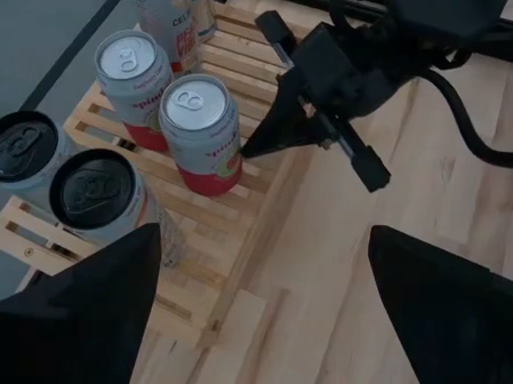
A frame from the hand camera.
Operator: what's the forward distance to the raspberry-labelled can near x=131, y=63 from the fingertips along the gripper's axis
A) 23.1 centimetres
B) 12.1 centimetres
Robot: A
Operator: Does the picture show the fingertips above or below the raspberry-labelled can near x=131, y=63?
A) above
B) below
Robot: B
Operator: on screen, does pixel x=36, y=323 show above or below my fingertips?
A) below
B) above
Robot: A
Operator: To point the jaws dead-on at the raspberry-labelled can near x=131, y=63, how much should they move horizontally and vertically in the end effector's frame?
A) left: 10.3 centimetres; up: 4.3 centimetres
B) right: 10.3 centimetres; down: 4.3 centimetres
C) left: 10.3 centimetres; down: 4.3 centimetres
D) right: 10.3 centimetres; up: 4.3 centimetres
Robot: A
